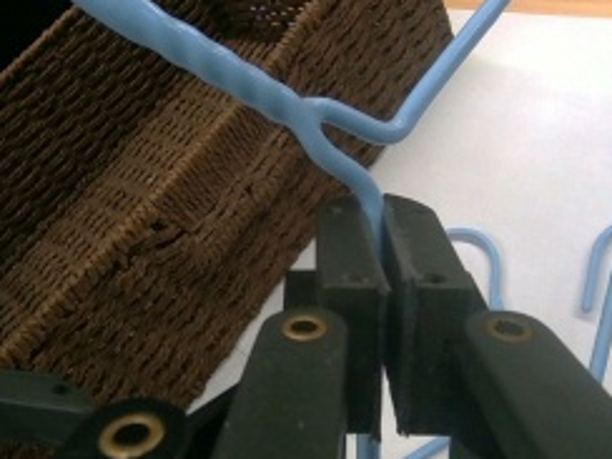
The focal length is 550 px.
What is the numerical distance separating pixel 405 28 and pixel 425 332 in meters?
0.296

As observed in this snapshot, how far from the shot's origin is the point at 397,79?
345 millimetres

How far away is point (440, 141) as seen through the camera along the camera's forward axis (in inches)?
13.42

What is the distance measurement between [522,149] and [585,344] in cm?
12.1

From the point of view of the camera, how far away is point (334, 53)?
297 millimetres

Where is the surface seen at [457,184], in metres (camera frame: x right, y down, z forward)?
(0.089, -0.026, 0.316)

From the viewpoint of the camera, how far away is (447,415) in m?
0.080

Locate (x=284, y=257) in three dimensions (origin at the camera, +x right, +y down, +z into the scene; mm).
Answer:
(-12, 16, 329)

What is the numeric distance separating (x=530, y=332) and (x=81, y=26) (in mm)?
464

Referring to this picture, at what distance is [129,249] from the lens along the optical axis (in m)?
0.247

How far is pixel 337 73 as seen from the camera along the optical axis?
306 mm

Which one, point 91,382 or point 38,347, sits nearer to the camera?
point 38,347

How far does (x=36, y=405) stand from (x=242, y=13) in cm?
42.8

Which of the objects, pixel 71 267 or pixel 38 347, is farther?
pixel 71 267

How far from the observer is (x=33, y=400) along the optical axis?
15.5 centimetres

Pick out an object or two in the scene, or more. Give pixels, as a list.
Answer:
- thin blue wire hanger (204, 46)

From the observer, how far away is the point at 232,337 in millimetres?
316

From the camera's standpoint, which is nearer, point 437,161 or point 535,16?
point 437,161
